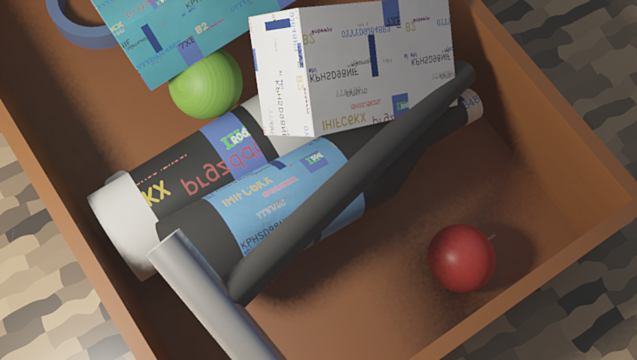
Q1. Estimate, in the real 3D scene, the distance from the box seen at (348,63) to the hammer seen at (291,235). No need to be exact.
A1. 14 centimetres.

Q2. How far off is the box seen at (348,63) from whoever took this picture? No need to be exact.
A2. 57 centimetres.

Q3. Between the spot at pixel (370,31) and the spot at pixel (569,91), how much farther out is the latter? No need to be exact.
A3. 18 centimetres.

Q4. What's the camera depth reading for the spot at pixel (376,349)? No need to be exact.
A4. 67 centimetres.

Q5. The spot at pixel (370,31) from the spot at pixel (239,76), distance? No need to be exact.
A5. 14 centimetres.

